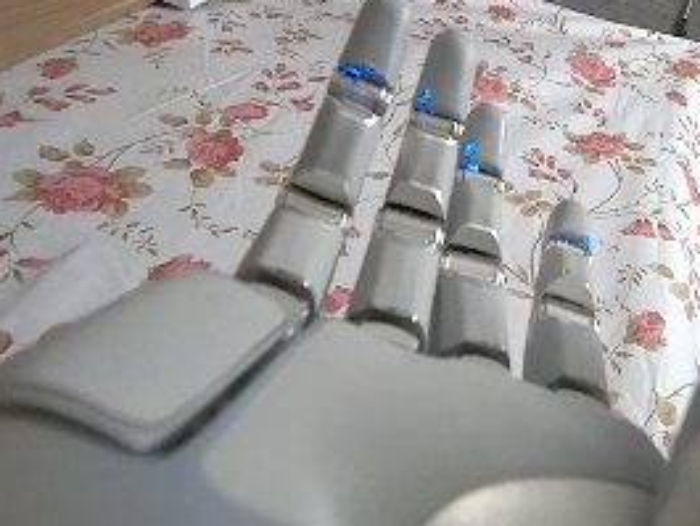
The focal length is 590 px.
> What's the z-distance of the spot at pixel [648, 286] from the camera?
Approximately 48.4 cm.
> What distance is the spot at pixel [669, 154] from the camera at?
That's 63.8 cm.
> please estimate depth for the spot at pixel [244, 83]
68.8 cm or so.
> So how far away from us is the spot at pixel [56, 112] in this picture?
Maybe 62.3 cm.
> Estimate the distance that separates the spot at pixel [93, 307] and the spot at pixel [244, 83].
I get 30.9 cm.
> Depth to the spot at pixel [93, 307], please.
It's about 46.9 cm away.
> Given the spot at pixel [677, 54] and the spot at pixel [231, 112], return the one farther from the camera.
The more distant is the spot at pixel [677, 54].
